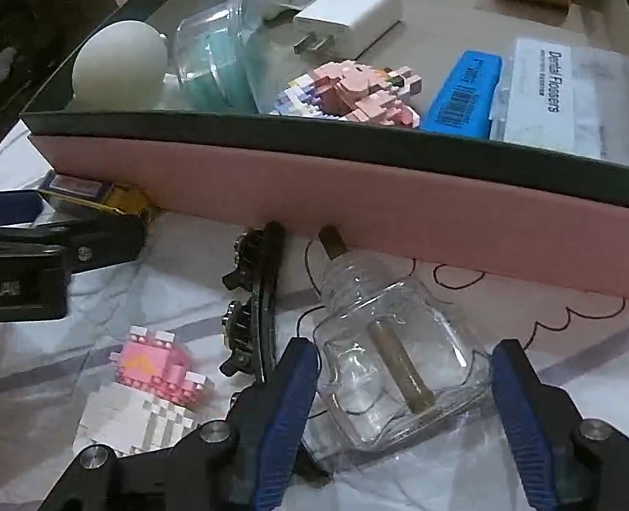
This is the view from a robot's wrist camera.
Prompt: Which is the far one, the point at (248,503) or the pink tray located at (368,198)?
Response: The pink tray located at (368,198)

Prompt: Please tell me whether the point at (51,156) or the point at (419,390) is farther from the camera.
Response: The point at (51,156)

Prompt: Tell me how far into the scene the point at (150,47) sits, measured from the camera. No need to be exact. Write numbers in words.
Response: Sixteen centimetres

